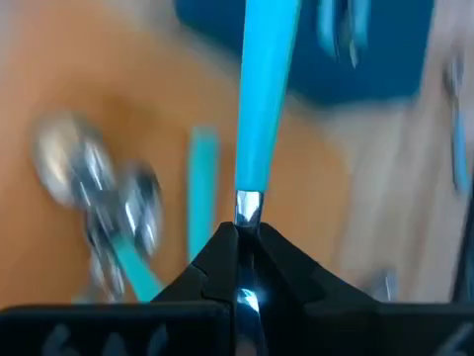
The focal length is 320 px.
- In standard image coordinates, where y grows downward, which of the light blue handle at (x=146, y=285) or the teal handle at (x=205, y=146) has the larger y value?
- The light blue handle.
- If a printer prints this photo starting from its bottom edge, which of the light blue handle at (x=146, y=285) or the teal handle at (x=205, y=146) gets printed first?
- The light blue handle.
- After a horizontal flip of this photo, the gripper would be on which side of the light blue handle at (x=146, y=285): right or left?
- Left.
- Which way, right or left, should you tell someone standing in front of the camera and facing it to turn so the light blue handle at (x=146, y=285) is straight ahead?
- Right.
